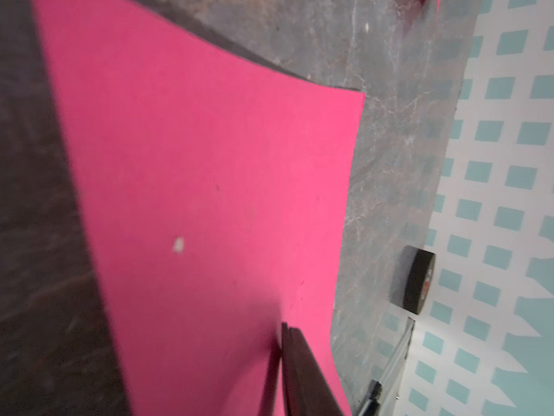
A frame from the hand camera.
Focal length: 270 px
distance from camera to the point at (x=89, y=252): 0.054 meters
depth to the point at (x=477, y=61): 0.453 meters
the point at (x=544, y=154) camera range: 0.421 meters
lens-to-point at (x=472, y=184) distance: 0.473 meters
distance camera to the point at (x=402, y=15): 0.167 meters
viewer distance to the point at (x=277, y=46): 0.087 meters
